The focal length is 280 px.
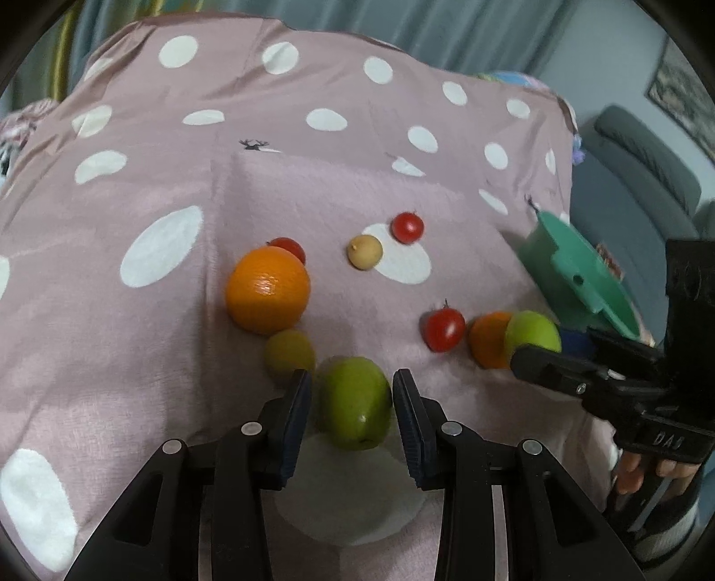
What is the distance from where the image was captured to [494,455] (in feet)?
0.219

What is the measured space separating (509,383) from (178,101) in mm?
579

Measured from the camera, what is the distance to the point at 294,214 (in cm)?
21.6

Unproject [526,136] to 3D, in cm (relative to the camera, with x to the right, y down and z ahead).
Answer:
(43.3, -42.6, 50.1)

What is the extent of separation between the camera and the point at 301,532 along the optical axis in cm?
7.2

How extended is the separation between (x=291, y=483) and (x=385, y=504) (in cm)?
4.1

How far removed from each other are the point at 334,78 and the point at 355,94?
54mm

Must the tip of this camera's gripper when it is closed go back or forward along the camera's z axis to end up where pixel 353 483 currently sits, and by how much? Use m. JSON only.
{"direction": "back", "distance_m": 0.029}

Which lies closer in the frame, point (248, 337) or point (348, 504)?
point (348, 504)

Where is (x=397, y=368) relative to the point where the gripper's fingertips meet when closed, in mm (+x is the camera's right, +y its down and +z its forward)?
(26, 4, 35)

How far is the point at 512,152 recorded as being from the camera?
51.5 cm

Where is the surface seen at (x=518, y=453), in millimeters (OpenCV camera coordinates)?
(48, 44, 62)

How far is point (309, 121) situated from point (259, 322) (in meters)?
0.398

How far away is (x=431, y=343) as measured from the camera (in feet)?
0.573

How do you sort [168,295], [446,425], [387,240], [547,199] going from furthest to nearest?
[547,199], [387,240], [168,295], [446,425]

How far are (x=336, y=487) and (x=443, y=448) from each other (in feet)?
0.183

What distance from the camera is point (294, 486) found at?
0.097 metres

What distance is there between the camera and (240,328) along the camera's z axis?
134 millimetres

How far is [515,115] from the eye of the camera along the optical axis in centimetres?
49.8

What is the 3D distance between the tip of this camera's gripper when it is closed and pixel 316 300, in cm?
6.5

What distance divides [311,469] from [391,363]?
0.270ft

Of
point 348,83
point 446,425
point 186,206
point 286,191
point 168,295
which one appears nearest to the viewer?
point 446,425

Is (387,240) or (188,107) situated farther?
(188,107)

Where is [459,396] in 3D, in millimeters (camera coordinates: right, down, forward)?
(69, 60, 166)

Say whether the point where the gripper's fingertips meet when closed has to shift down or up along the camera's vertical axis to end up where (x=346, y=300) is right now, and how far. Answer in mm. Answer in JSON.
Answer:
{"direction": "up", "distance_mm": 38}

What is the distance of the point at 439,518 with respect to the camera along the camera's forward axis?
3.38 inches
